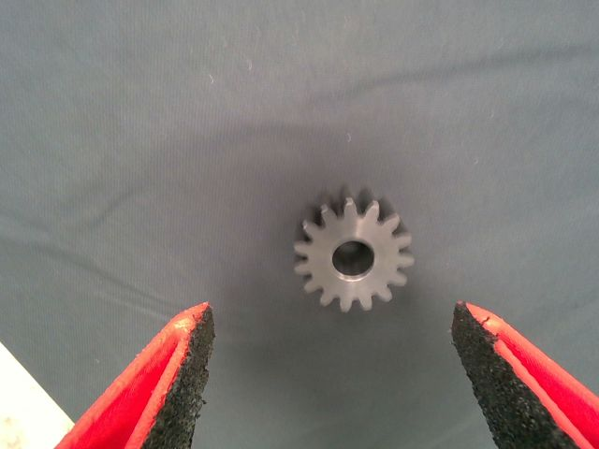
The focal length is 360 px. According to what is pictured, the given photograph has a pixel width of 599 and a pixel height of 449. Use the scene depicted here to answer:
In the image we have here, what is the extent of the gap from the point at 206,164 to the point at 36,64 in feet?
0.227

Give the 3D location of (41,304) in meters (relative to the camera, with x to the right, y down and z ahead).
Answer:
(-0.119, 0.034, 0.163)

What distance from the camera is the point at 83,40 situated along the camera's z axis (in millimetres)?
125

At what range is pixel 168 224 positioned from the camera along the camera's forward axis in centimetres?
14.8

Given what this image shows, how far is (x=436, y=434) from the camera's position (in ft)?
0.595

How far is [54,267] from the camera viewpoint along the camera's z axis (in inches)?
6.16

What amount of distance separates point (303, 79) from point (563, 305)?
0.145 m

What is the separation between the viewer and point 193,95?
0.131 m

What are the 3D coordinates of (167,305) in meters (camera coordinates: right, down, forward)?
(-0.060, 0.033, 0.161)

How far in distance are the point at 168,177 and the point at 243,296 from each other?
59 mm

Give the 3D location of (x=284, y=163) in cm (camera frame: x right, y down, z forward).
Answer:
(-0.7, -2.6, 13.8)

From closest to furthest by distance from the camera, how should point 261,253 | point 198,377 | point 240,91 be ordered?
point 198,377
point 240,91
point 261,253

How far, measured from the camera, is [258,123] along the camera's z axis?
0.133 m

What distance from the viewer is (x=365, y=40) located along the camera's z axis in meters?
0.123

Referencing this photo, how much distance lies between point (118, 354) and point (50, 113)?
0.362 ft

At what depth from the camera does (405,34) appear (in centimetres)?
12.1

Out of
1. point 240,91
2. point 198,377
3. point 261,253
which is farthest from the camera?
point 261,253

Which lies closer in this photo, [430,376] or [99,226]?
[99,226]

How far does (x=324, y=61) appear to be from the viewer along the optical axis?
4.93 inches

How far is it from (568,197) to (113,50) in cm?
17.8

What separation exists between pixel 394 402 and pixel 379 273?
8.7 cm

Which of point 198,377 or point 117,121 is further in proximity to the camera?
point 117,121

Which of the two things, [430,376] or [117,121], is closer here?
[117,121]
